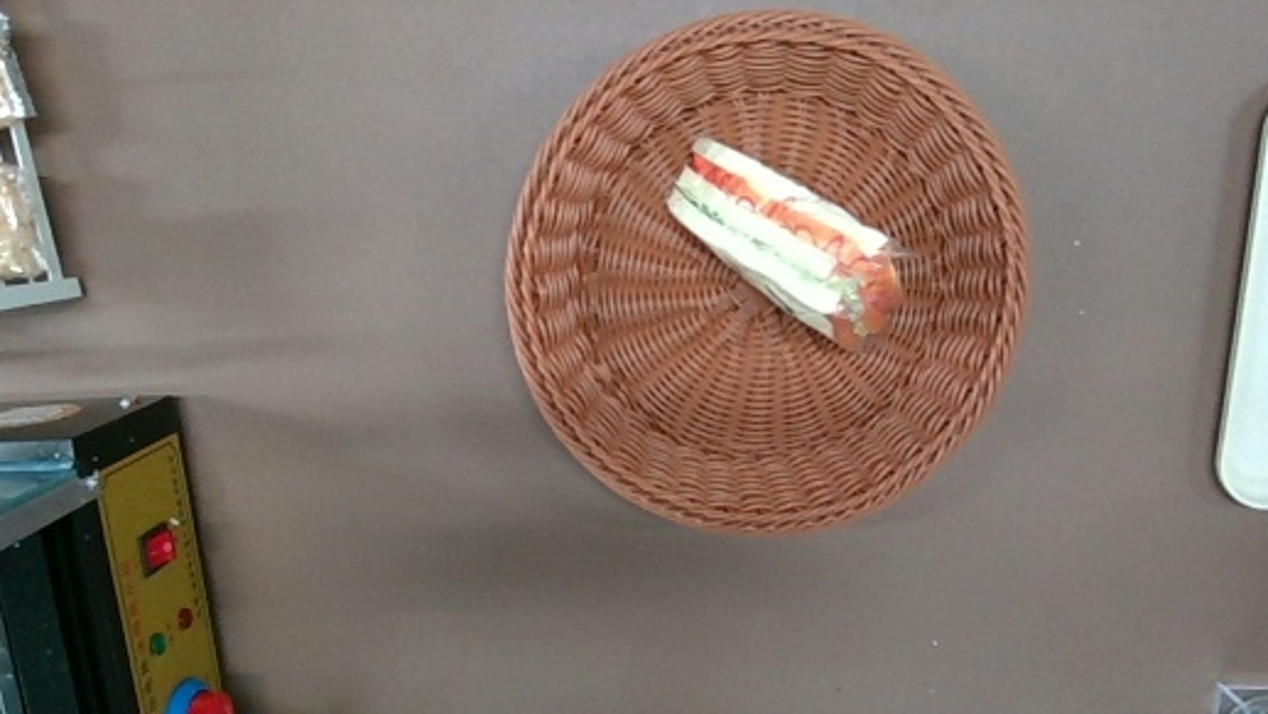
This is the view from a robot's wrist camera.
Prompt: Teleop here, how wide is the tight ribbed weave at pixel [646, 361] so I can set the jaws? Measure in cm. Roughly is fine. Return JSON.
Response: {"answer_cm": 29}

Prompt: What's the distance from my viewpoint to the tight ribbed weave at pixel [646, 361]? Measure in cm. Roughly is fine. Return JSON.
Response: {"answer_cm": 59}

